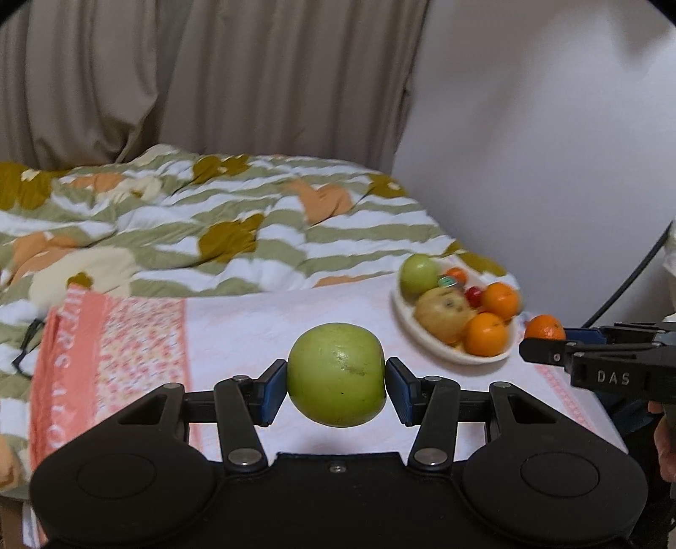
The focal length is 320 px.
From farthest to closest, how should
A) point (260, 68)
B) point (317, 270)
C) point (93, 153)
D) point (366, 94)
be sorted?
point (366, 94), point (260, 68), point (93, 153), point (317, 270)

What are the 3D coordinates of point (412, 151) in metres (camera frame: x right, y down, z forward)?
(0.339, -0.645, 1.295)

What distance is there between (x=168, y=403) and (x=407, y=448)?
263 millimetres

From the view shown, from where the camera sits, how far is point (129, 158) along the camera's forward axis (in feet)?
3.308

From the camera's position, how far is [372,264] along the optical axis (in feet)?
2.474

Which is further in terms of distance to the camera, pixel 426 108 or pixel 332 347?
pixel 426 108

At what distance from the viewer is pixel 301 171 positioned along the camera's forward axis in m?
1.148

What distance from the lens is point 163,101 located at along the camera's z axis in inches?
36.82

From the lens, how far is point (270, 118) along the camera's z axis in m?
1.209

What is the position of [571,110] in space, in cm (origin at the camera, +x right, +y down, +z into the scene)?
(68.0, -53.5, 60.8)

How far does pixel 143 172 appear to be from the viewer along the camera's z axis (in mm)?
884

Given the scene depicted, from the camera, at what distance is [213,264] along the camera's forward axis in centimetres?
68.2

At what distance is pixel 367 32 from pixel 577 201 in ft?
3.614

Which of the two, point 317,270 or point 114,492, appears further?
point 317,270

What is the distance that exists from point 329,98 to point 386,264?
0.954m

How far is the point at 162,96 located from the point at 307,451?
130.6cm

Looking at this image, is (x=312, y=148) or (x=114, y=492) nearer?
(x=114, y=492)

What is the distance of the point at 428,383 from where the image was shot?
0.358ft

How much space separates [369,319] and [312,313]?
7.5 centimetres

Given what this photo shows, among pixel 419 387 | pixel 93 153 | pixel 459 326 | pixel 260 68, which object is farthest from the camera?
pixel 260 68

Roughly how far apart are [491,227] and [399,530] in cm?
113.3

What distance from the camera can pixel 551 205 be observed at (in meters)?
0.766

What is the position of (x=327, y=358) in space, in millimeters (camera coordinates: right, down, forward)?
(-4, 27, 130)
